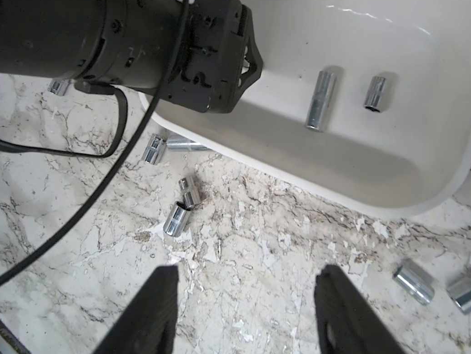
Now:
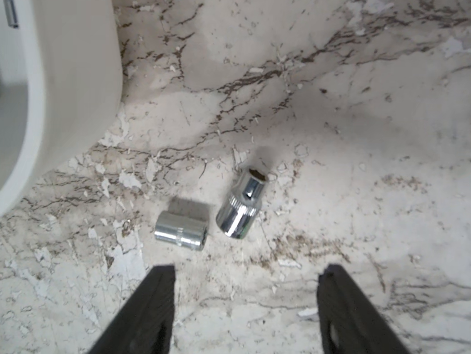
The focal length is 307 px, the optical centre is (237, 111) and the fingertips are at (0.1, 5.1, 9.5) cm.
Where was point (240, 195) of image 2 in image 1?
out of view
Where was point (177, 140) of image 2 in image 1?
[430, 224]
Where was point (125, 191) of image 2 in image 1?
[373, 234]
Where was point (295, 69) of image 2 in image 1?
out of view
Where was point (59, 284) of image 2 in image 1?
[284, 265]
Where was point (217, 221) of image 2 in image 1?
[450, 294]
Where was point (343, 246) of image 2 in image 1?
out of view
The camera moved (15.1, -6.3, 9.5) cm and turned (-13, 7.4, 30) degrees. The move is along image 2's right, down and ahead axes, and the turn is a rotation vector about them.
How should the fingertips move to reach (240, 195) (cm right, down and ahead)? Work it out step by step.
In image 1: out of view, so can't triangulate
Depth by eye ≈ 13.8 cm
Right of the camera ≈ 0.2 cm
Down from the camera ≈ 3.5 cm
From the fingertips = (right, down, depth) - fingertips = (0.2, 3.5, 13.8) - (0.1, 5.1, 9.5) = (0.1, -1.6, 4.3) cm
Is that point where the fingertips would close? no
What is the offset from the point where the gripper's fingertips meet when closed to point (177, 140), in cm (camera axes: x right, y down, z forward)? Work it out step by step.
In image 1: (430, 224)
Lens distortion: small
Corrected for the turn = (430, 224) rotated by (13, -7.4, -30) degrees = (387, 58)
Parallax in x = 387 - 177 = 210 px
Pixels from centre = 387 - 237 = 150 px
Depth = (focal length * move right - pixels from centre * move ahead) / parallax = (307 * 15.1 - 150 * 9.5) / 210 = (4635.7 - 1425) / 210 = 3210.7 / 210 = 15.3 cm
Right of the camera = (x - centre x) * depth / focal length = (177 - 237) * 15.3 / 307 = -3.0 cm
Down from the camera = (y - centre y) * depth / focal length = (140 - 111) * 15.3 / 307 = 1.4 cm
From the fingertips = (right, down, depth) - fingertips = (-3.0, 1.4, 15.3) - (0.1, 5.1, 9.5) = (-3.1, -3.7, 5.8) cm
Is that point where the fingertips would close? no
